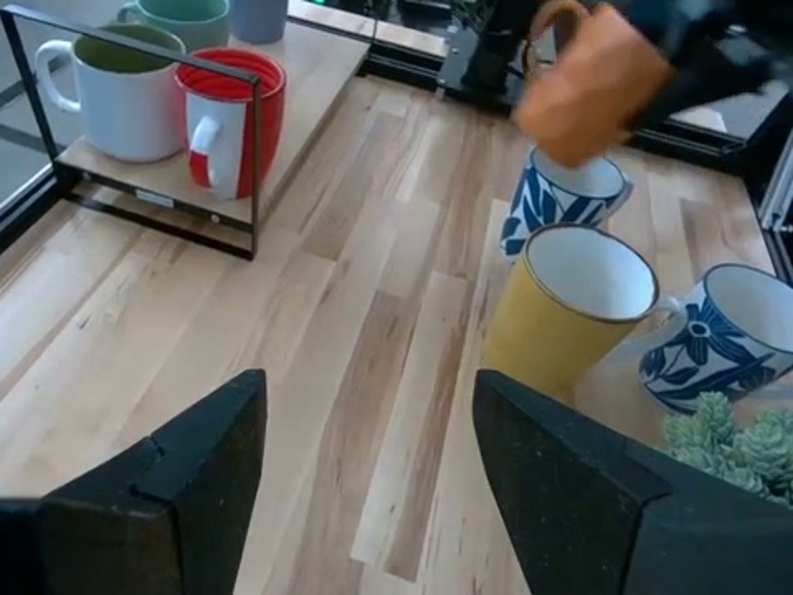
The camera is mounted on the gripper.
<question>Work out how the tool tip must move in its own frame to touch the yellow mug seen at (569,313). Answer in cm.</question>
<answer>right: 14.6, down: 7.1, forward: 22.9</answer>
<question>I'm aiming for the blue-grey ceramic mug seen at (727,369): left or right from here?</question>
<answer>right</answer>
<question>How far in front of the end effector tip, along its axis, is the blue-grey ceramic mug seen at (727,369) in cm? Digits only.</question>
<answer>24.9</answer>
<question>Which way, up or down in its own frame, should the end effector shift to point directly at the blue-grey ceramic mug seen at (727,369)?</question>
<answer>down</answer>
